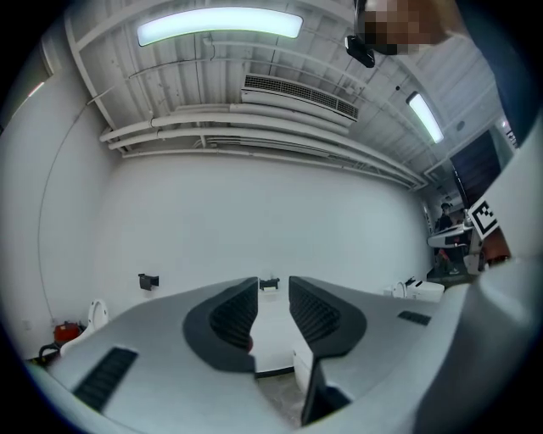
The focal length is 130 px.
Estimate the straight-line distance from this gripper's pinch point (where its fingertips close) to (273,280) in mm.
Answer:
1028

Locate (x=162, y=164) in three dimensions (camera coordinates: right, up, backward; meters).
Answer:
(-1.316, 0.603, -1.174)

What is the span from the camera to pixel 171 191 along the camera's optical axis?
3.647 feet

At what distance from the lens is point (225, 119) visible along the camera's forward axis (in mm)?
963

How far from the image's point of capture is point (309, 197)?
1.43m

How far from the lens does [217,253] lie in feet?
3.41

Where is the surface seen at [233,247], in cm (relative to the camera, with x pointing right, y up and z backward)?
(-35.2, -29.0, -108.8)

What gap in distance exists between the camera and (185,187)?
115.6 centimetres

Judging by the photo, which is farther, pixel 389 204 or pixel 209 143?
pixel 389 204

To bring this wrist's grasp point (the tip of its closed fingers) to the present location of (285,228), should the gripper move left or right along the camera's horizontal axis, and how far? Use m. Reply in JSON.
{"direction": "right", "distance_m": 0.112}

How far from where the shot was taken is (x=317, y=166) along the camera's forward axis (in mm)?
1640

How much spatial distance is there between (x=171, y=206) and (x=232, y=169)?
0.74 m

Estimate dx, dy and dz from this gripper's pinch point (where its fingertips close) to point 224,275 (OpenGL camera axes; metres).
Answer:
(-0.428, -0.468, -0.887)

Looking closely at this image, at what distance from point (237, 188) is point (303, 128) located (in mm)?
902

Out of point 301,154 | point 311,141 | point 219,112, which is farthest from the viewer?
point 301,154

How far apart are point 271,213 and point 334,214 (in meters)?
0.77

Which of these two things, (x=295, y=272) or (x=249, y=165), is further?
(x=249, y=165)

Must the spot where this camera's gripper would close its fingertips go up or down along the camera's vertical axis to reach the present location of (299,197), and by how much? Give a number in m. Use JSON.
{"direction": "up", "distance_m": 0.241}

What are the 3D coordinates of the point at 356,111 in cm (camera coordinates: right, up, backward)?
(88.4, 109.7, -98.5)

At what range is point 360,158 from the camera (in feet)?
4.79

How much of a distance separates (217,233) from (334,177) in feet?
5.34

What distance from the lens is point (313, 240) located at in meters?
1.27

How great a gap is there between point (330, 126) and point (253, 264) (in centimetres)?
160.5

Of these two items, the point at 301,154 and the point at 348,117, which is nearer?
the point at 348,117

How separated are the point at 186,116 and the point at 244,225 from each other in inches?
46.79

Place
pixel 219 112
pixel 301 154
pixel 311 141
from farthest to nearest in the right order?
pixel 301 154, pixel 311 141, pixel 219 112

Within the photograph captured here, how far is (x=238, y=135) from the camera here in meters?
1.14
